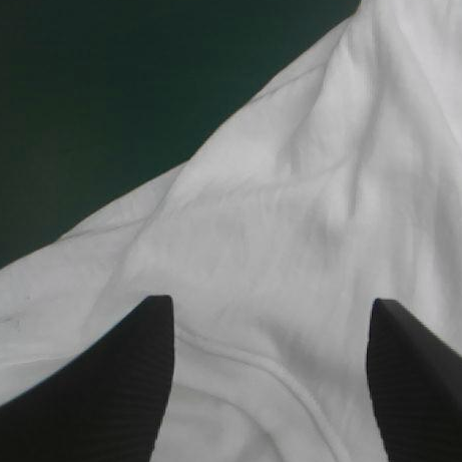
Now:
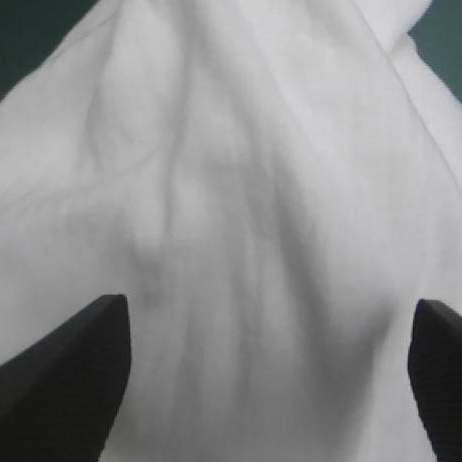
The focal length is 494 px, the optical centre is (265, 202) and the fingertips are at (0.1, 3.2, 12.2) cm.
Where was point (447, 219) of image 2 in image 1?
out of view
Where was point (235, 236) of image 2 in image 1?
[399, 226]
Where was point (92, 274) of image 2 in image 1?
[287, 242]
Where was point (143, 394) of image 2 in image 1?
[321, 331]
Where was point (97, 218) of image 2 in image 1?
[299, 203]
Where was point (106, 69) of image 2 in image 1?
[317, 101]
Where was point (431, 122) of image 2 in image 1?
out of view
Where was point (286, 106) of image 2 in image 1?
[452, 135]
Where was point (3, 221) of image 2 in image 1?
[230, 199]
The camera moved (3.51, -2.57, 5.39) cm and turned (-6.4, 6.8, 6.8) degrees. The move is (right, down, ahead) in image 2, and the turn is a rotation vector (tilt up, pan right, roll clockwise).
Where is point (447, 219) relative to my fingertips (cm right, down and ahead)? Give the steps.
Match in image 1: out of view, so can't triangulate
Depth by eye ≈ 14.6 cm
Right of the camera = (x − centre x) × depth / focal length = (447 − 265) × 14.6 / 494 = 5.4 cm
Down from the camera = (y − centre y) × depth / focal length = (219 − 202) × 14.6 / 494 = 0.5 cm
Offset = (right, down, depth) − fingertips = (5.4, 0.5, 14.6) − (0.1, 3.2, 12.2) = (5.3, -2.7, 2.4) cm
Between the fingers? no
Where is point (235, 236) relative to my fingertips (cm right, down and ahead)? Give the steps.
Match in image 1: (399, 226)
Lens distortion: small
With the camera's turn undone = (399, 226) rotated by (6.4, -6.8, -6.8) degrees = (337, 159)
Disparity in x = 337 − 235 = 102 px
Pixels from centre = 337 − 265 = 72 px
Depth = (focal length × move right − pixels from centre × move ahead) / disparity = (494 × 3.51 − 72 × 5.39) / 102 = (1733.94 − 388.08) / 102 = 1345.86 / 102 = 13.2 cm
Right of the camera = (x − centre x) × depth / focal length = (235 − 265) × 13.2 / 494 = -0.8 cm
Down from the camera = (y − centre y) × depth / focal length = (236 − 202) × 13.2 / 494 = 0.9 cm
Offset = (right, down, depth) − fingertips = (-0.8, 0.9, 13.2) − (0.1, 3.2, 12.2) = (-0.9, -2.3, 1.0) cm
Between the fingers? no
